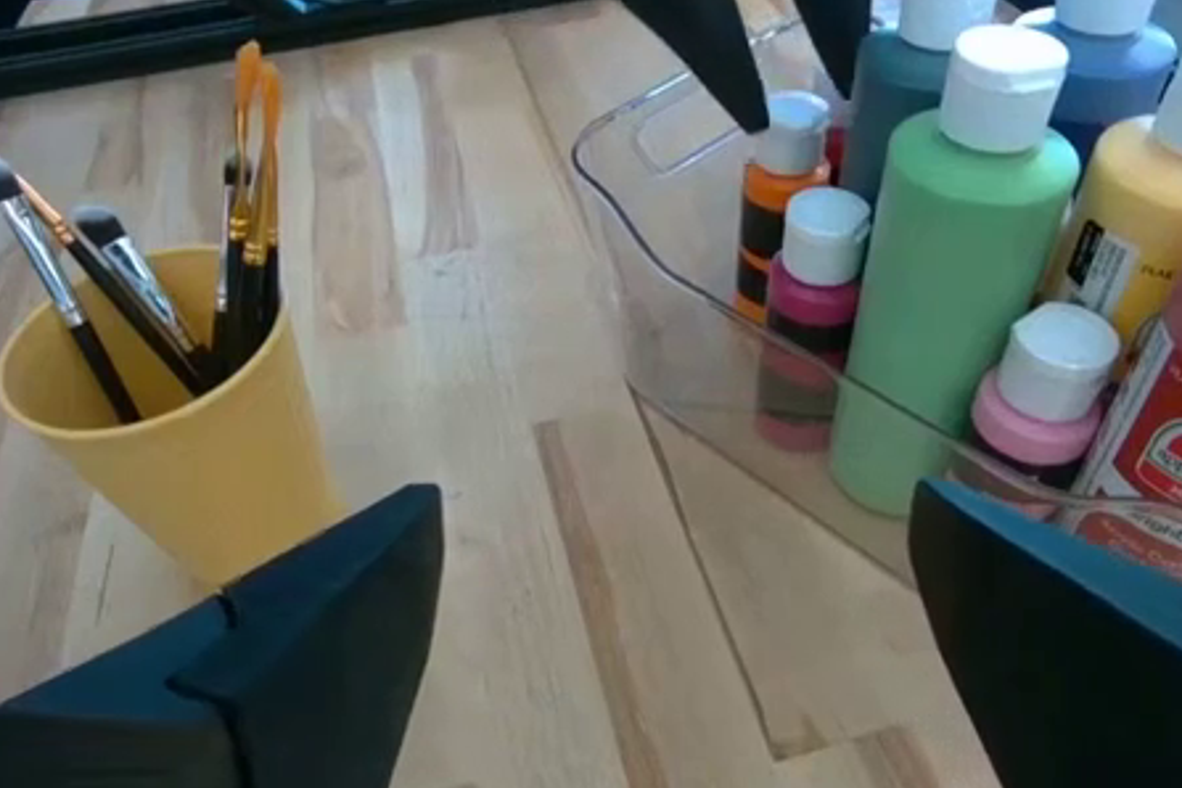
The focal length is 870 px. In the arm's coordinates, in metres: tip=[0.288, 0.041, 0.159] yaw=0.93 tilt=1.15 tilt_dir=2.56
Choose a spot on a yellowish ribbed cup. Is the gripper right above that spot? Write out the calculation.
Yellowish ribbed cup: at (173, 427)
Going straight down, the gripper lands: below the picture
Error right in the picture ≈ -0.136 m
Error up in the picture ≈ 0.087 m
Picture right, in the arm's axes = (cos(yaw), sin(yaw)) = (cos(0.93), sin(0.93)) = (0.598, 0.802)
Picture up, in the arm's axes = (-sin(yaw), cos(yaw)) = (-0.802, 0.598)
Move = error right * picture right + error up * picture up = -0.136 * (0.598, 0.802) + 0.087 * (-0.802, 0.598) = (-0.151, -0.057) m
New position = tip + move = (0.288, 0.041) + (-0.151, -0.057) = (0.137, -0.016) m
Distance to move = sqrt((-0.151)^2 + (-0.057)^2) = 0.161 m
Lined up (within 0.02 m)? 0.161 >= 0.02, so no
